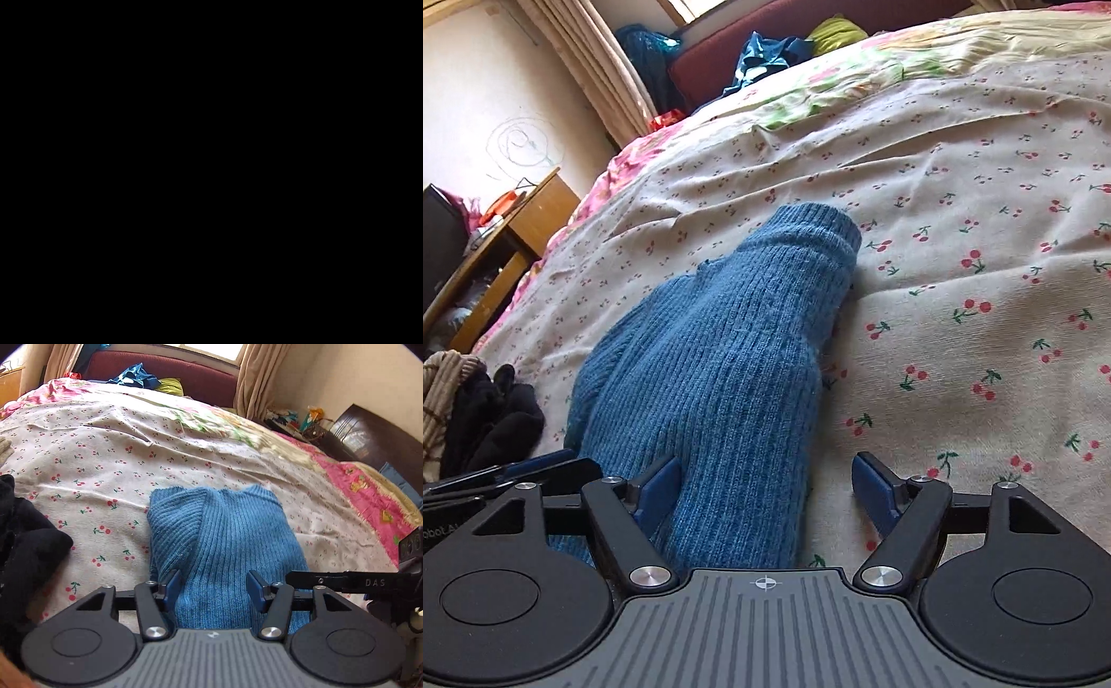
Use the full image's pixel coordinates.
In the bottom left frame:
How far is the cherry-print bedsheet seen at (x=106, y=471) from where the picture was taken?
250 mm
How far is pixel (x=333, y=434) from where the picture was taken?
1232 mm
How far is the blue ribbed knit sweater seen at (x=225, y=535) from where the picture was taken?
201 mm
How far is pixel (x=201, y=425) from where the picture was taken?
552 mm
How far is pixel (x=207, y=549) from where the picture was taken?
183 mm
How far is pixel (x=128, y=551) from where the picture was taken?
184 mm
